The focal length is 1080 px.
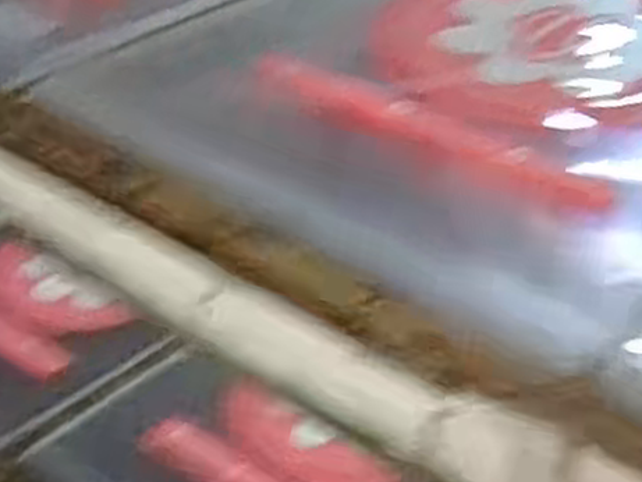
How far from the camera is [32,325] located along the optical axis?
2.772ft

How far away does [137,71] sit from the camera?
44.9 cm

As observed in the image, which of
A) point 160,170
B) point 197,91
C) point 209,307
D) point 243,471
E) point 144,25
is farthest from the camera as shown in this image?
point 243,471

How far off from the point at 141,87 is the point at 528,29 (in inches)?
6.46

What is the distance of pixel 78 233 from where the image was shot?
37.1 centimetres

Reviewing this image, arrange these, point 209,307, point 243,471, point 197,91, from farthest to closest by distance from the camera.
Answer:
point 243,471 → point 197,91 → point 209,307

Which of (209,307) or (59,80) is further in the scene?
(59,80)

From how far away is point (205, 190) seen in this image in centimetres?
38.5

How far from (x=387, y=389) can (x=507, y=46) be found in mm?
207

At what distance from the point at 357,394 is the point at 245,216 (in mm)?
89

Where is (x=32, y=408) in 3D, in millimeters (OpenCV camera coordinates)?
(-188, 111, 778)

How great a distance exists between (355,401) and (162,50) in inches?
8.35

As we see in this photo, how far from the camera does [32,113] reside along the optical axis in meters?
0.427

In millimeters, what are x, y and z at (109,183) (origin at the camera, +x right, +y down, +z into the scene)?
(-71, -20, 391)

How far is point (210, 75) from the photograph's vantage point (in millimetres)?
446

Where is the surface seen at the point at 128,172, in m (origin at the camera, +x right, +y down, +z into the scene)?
(-0.066, -0.025, 0.397)

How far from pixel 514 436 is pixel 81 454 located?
1.706ft

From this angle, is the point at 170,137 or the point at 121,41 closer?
the point at 170,137

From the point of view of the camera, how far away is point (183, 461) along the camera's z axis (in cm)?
74.0

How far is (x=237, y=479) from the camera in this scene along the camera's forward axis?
726 mm

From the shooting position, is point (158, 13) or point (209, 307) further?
point (158, 13)

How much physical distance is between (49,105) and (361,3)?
0.487 ft

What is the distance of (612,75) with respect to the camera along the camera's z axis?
0.431 m
